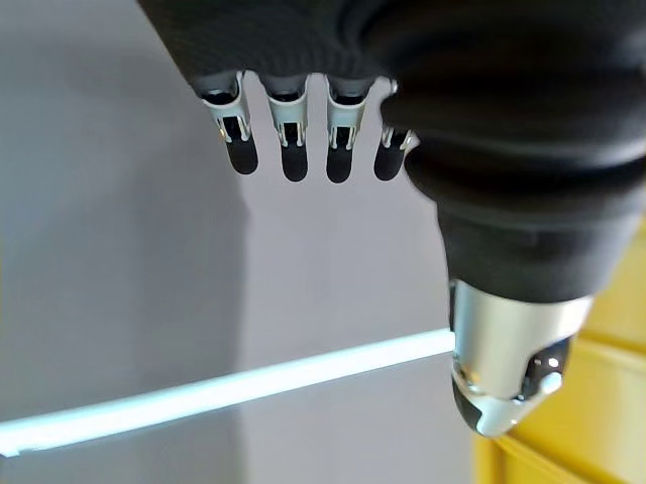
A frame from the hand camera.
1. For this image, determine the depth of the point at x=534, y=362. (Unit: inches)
2.6 in, roughly.
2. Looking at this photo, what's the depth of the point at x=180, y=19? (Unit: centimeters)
Its depth is about 6.4 cm.
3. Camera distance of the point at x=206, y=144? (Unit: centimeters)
Looks like 55.7 cm.
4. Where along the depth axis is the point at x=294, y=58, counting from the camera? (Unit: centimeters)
It's 7.2 cm away.
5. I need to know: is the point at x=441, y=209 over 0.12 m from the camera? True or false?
false
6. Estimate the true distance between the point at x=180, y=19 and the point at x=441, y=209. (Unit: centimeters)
I'd say 6.8 cm.
